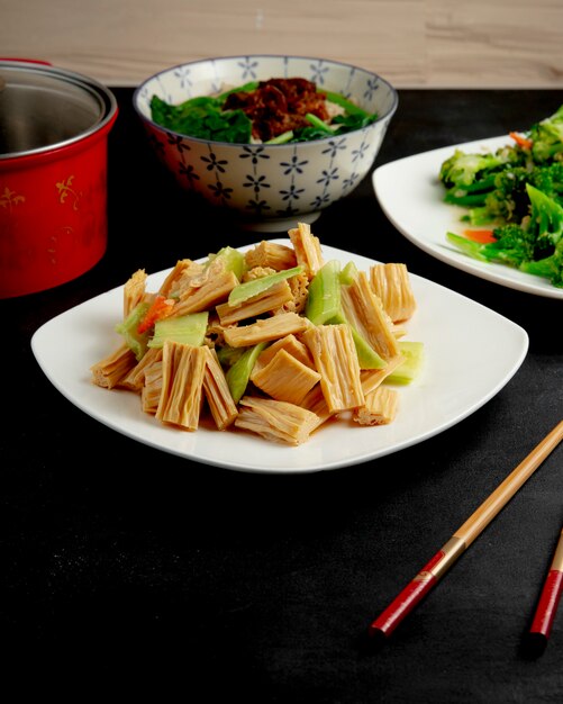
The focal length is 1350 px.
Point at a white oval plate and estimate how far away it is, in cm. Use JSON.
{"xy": [332, 441], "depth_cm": 64.0}
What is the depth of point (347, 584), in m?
0.611
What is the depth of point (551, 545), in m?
0.627
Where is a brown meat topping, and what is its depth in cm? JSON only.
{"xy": [279, 106], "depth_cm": 86.2}
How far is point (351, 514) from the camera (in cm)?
64.2
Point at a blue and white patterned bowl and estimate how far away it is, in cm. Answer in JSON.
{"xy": [270, 165], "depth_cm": 81.0}
